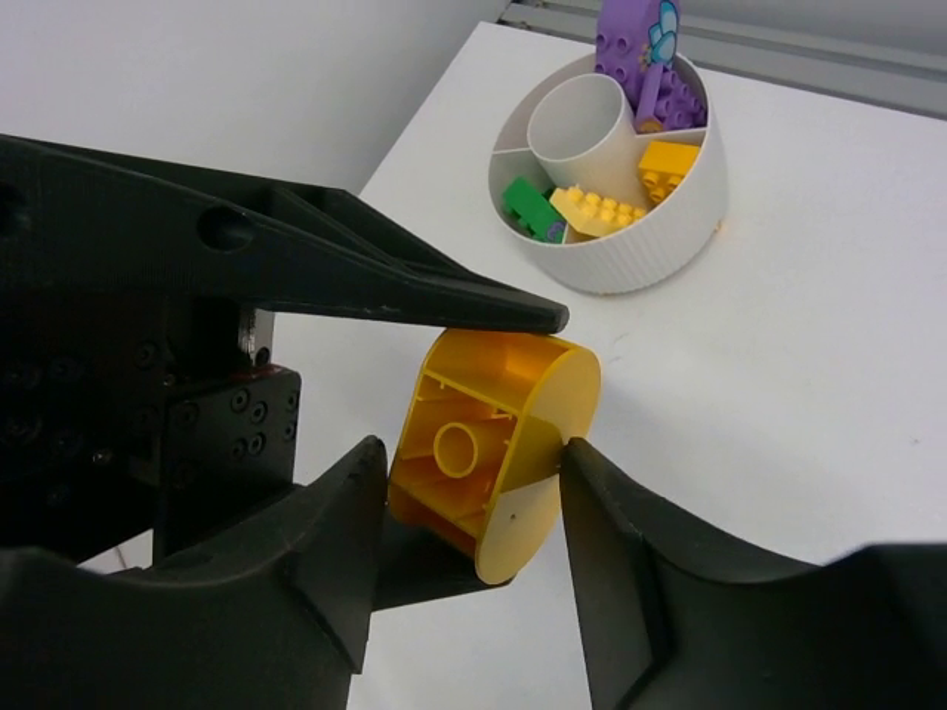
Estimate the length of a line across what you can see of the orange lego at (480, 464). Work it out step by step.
Actual size ~ 5.6 cm
Opposite edges: (452, 544), (528, 334)
Size in the image = sqrt((528 - 452)**2 + (544 - 334)**2) = 223 px
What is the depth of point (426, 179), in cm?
56.9
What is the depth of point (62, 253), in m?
0.095
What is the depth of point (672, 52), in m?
0.346
